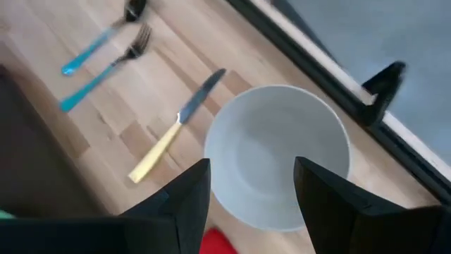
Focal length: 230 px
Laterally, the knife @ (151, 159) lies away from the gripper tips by 12.4 cm to the left.
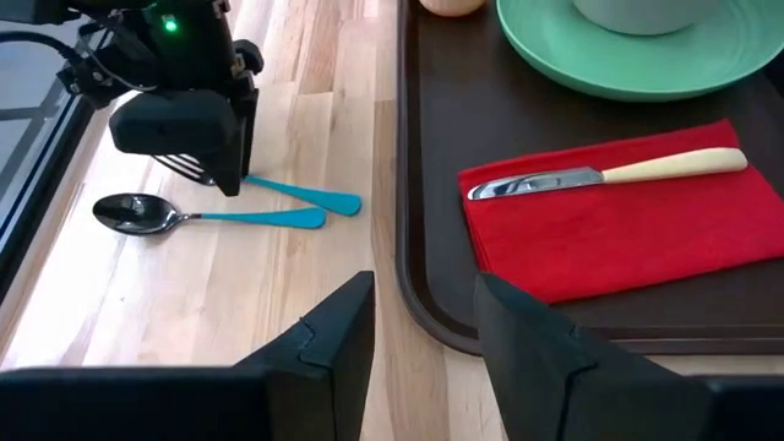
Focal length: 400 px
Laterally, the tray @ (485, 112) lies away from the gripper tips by 7.3 cm to the right.
